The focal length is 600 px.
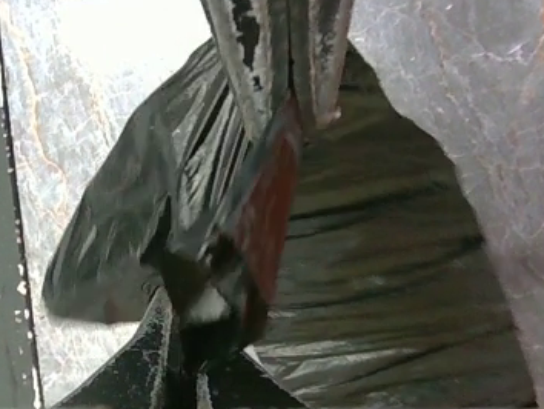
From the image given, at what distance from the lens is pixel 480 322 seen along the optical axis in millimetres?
326

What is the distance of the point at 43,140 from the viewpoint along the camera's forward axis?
1.155 feet

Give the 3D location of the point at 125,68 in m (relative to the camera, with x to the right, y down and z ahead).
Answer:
(-0.085, -0.078, 0.341)

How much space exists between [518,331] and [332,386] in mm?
99

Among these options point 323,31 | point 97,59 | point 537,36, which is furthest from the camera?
point 97,59

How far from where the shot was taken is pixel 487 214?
0.321 m

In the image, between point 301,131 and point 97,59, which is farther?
point 97,59

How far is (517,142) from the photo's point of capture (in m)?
0.316

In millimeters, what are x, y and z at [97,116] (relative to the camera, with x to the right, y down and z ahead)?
(-102, -52, 346)

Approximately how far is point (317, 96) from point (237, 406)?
0.137 ft

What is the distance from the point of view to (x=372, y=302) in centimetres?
33.1

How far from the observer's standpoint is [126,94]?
1.124 feet

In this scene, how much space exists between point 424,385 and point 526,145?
0.438ft

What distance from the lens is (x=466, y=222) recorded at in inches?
12.72

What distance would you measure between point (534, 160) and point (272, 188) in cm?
26.4

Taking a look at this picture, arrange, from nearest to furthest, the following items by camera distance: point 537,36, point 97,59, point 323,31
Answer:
1. point 323,31
2. point 537,36
3. point 97,59

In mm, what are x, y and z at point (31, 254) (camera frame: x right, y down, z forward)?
(-150, 31, 359)

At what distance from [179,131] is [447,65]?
0.243 meters

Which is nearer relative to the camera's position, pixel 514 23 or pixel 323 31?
pixel 323 31

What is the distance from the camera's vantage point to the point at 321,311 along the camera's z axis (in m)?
0.332

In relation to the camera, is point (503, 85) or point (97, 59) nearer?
point (503, 85)

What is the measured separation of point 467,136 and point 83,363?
0.839 feet

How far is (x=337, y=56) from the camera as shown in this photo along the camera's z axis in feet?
0.247
